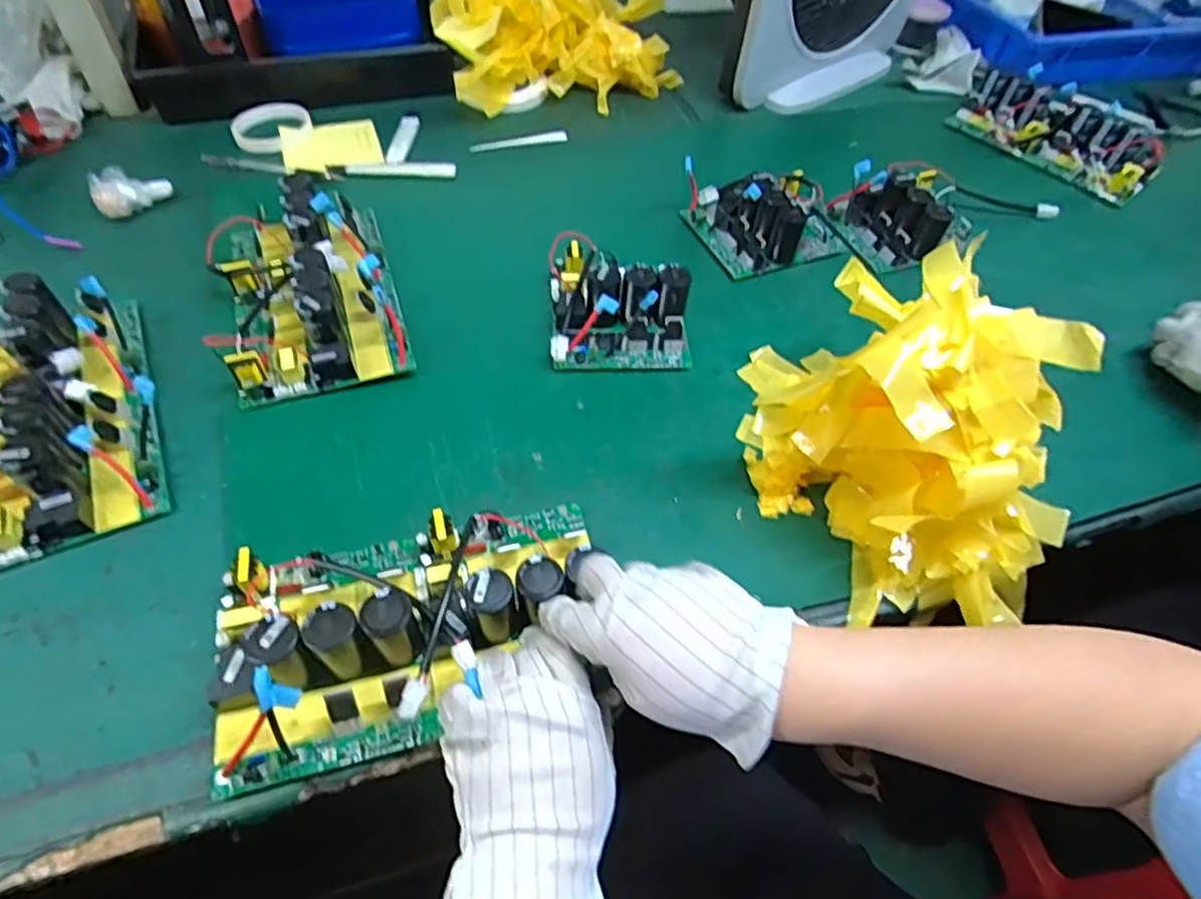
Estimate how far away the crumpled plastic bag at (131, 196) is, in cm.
66.3
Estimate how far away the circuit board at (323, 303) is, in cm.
57.9
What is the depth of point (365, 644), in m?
0.376
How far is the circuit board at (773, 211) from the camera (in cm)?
68.3
